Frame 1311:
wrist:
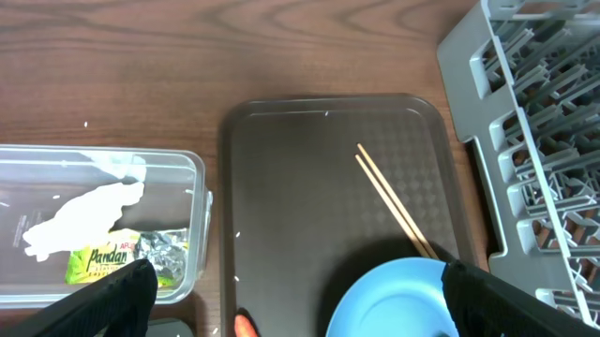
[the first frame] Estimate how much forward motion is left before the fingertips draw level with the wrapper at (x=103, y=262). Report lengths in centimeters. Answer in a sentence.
The approach-axis offset between the TCP and the wrapper at (x=103, y=262) is 17.8 cm.
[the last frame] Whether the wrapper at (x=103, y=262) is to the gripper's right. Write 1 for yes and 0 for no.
0
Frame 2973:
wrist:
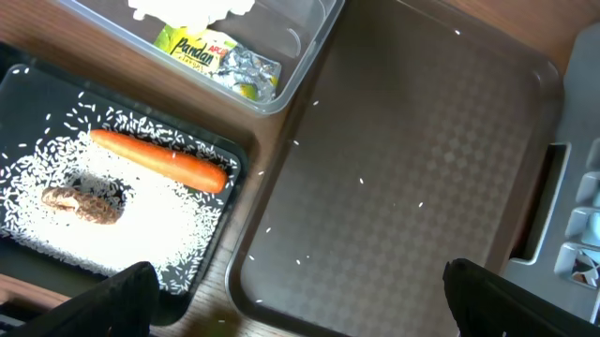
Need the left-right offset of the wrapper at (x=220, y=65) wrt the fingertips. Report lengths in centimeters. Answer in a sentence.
Measured left/right from the fingertips, the wrapper at (x=220, y=65) sits 8.3 cm left.
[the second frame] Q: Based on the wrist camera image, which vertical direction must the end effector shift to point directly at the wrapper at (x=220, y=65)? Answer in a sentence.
In the gripper's camera frame, the direction toward the wrapper at (x=220, y=65) is up.
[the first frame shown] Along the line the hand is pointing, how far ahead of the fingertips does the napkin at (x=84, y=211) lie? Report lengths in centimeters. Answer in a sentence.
Moving straight along its axis, the tool tip reaches the level of the napkin at (x=84, y=211) after 20.2 cm.
